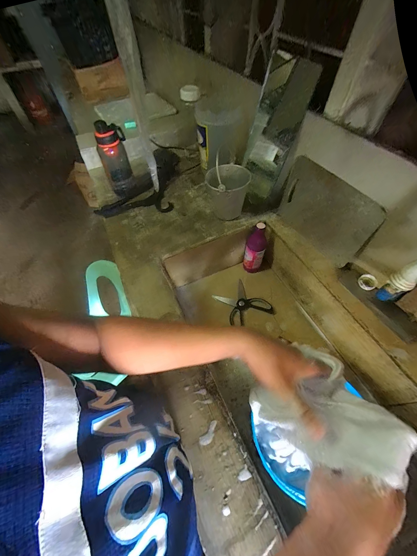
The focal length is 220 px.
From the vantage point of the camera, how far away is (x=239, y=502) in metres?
0.356

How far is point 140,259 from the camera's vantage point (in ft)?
2.128

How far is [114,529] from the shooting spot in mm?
187

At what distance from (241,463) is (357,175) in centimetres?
64.3

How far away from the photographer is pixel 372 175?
0.477 meters

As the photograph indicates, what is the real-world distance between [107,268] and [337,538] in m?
0.965

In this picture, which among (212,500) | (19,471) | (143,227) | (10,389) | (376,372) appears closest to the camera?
(19,471)

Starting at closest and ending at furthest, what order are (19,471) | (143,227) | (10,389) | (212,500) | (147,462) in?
(19,471) < (10,389) < (147,462) < (212,500) < (143,227)

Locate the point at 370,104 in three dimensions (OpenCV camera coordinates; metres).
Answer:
(0.396, -0.424, 0.536)

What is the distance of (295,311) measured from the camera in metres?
0.757

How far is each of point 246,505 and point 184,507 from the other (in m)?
0.136

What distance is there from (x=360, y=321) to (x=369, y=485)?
386mm

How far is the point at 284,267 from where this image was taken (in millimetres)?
763

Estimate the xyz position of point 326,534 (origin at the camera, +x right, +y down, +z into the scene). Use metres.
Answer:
(0.121, 0.262, 0.224)

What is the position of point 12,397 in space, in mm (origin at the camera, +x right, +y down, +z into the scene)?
(-153, 93, 171)

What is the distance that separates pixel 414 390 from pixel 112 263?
1.016 m

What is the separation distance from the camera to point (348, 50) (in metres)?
0.453

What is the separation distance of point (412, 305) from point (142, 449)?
61.3 cm

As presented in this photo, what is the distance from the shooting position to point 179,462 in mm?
316

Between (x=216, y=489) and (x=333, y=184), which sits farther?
(x=333, y=184)

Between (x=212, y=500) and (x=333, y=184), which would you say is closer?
(x=212, y=500)

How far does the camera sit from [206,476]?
37.9cm

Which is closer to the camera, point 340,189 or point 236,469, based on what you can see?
point 236,469
